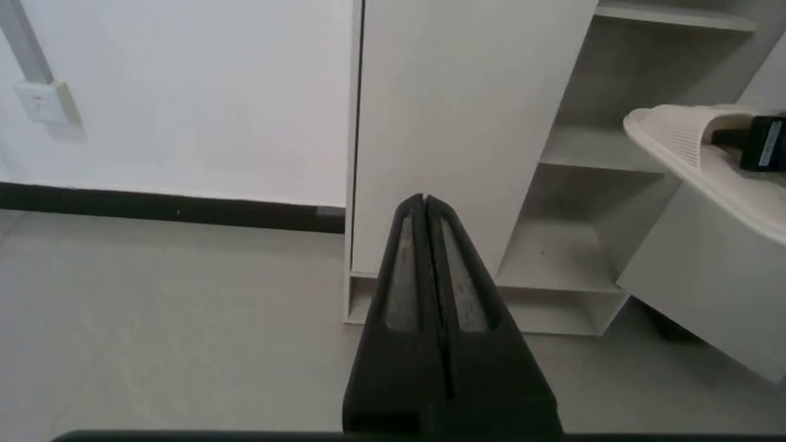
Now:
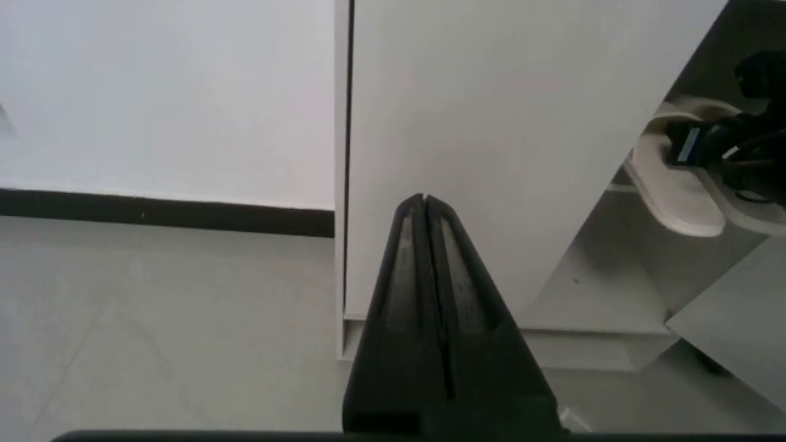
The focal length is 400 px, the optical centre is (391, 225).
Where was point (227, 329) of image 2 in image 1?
[251, 300]
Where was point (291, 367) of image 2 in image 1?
[306, 328]
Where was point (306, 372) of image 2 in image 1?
[318, 332]
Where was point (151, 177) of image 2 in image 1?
[190, 178]
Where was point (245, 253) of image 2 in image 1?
[264, 243]
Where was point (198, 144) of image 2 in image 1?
[232, 148]
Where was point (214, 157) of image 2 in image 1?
[244, 160]
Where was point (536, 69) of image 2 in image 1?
[483, 64]
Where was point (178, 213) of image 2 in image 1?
[209, 209]
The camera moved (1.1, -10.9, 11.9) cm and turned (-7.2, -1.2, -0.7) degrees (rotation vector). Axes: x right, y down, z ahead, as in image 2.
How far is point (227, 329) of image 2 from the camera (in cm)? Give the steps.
Match in image 1: (251, 300)
Lens distortion: small
With the camera's turn undone = (251, 300) rotated by (7.2, 1.2, 0.7) degrees = (262, 247)
Parallax in y = 247 - 329 = -82 px
Pixels from centre = 247 - 225 = 22 px
Depth = (focal length × move down - pixels from centre × move ahead) / parallax = (400 × (-10.9) - 22 × 11.9) / (-82) = (-4360 - 261.8) / (-82) = -4621.8 / (-82) = 56.4 cm
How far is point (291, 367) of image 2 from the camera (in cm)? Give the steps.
Match in image 1: (306, 328)
Lens distortion: small
With the camera's turn undone = (306, 328) rotated by (7.2, 1.2, 0.7) degrees = (316, 275)
Parallax in y = 275 - 367 = -92 px
Pixels from centre = 275 - 225 = 50 px
Depth = (focal length × move down - pixels from centre × move ahead) / parallax = (400 × (-10.9) - 50 × 11.9) / (-92) = (-4360 - 595) / (-92) = -4955 / (-92) = 53.9 cm
